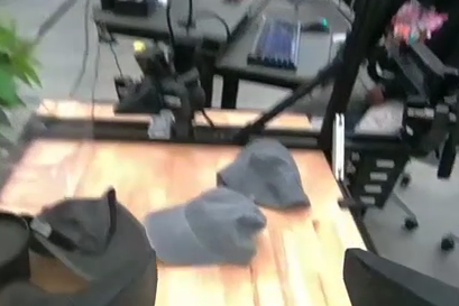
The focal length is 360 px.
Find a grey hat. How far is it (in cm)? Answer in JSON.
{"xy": [89, 232], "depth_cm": 63.8}
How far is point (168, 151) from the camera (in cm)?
87.9
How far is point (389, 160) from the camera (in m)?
0.931
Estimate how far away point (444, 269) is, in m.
1.684
